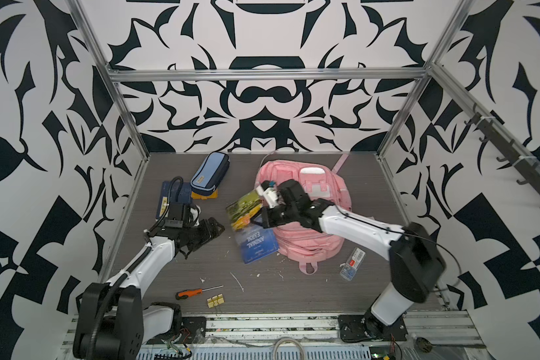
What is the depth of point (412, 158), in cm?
106.1
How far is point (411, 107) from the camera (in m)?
1.05
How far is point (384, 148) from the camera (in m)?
1.24
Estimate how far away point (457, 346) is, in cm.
72.8
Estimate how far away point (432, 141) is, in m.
0.94
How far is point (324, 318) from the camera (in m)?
0.79
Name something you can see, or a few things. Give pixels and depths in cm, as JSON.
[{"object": "small yellow wooden block", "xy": [213, 301], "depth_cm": 78.6}, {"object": "orange handled screwdriver", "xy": [181, 295], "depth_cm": 80.3}]
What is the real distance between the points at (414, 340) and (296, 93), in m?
0.94
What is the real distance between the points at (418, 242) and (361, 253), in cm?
42.1
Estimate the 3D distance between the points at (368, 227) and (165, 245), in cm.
45.9
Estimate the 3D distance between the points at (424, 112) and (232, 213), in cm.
85.1
